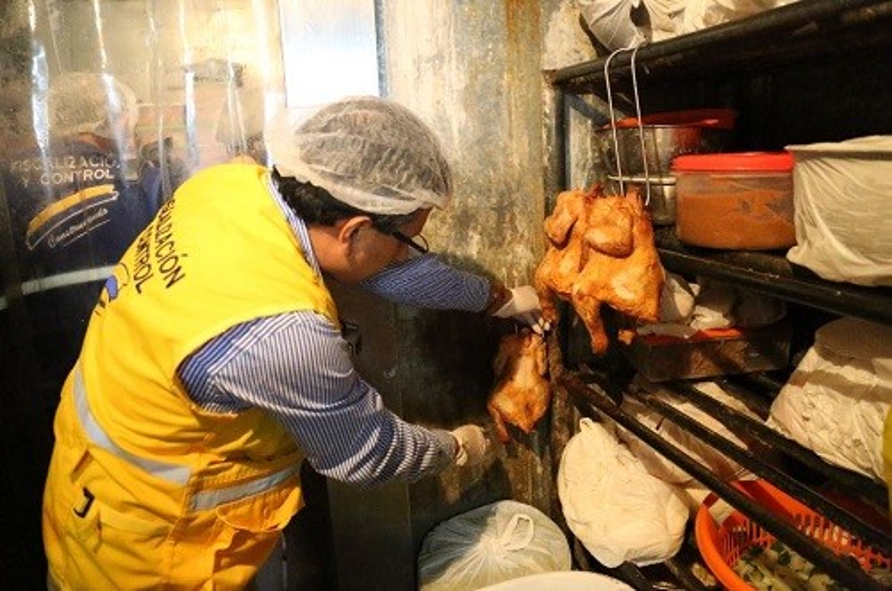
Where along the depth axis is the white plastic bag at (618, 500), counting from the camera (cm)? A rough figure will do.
186
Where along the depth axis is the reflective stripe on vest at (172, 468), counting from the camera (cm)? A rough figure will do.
147
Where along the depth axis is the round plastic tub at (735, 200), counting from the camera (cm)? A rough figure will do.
144
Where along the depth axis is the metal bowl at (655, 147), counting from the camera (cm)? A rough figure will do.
167
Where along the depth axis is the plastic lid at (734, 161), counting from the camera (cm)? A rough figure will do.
143
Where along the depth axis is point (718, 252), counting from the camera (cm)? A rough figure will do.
154
